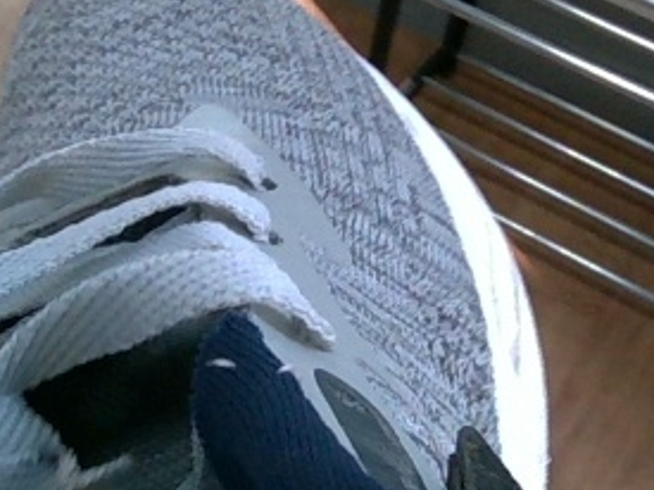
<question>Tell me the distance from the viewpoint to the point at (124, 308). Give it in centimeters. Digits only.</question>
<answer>8.4</answer>
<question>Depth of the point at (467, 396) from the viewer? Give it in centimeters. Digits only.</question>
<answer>13.3</answer>
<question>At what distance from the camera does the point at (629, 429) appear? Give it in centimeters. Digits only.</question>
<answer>70.1</answer>
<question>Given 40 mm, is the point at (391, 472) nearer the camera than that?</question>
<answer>No</answer>
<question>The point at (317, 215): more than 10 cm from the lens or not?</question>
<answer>Yes</answer>
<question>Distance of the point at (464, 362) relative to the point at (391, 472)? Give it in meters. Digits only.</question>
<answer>0.063</answer>
